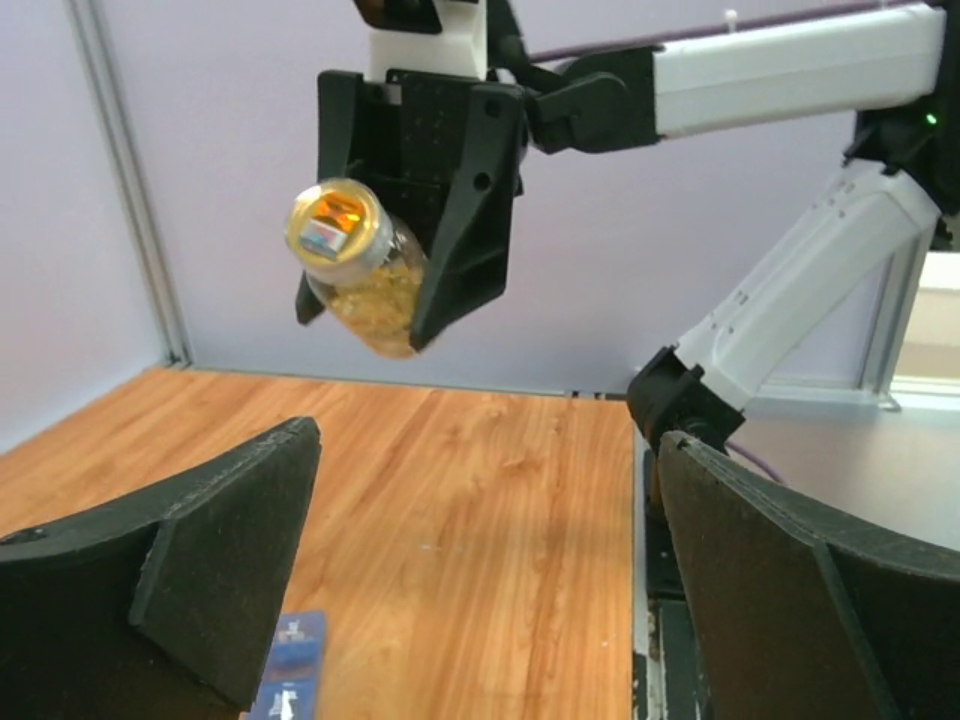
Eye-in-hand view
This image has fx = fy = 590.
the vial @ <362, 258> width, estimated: 6.7 cm.
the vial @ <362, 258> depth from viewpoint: 22.5 cm.
